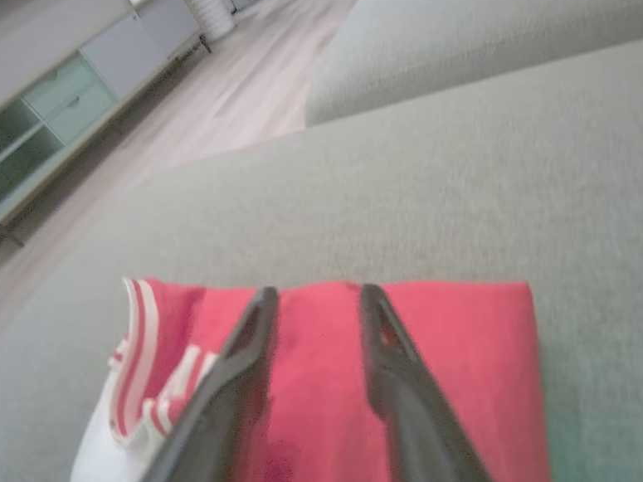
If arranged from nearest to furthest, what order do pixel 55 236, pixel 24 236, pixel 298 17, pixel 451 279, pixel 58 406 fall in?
pixel 451 279, pixel 58 406, pixel 55 236, pixel 24 236, pixel 298 17

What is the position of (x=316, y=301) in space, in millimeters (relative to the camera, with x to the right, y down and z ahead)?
(-2, 26, 171)

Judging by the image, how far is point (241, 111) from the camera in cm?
184.6

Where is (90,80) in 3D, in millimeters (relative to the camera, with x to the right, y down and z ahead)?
(-1259, -878, 2238)

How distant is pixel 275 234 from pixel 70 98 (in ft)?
7.688

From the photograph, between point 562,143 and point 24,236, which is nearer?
point 562,143

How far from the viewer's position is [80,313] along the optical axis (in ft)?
1.206

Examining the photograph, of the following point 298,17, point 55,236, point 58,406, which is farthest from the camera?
point 298,17

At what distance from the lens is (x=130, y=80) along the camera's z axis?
2.464 m

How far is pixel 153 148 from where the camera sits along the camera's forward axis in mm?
2071

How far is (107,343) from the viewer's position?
0.311m

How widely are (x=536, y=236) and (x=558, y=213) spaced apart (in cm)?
1.7

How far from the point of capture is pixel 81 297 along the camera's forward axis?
0.391 meters

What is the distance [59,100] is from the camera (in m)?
2.074

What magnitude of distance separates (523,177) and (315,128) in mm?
252

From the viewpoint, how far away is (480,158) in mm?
262

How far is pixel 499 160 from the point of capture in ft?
0.828

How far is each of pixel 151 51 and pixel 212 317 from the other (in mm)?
2890

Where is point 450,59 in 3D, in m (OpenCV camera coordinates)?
(0.156, -0.220, 0.511)

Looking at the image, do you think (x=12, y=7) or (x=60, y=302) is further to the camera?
(x=12, y=7)

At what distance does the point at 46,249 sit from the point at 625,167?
206.1 cm

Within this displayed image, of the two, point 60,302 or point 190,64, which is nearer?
point 60,302

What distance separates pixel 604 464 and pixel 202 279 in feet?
0.852
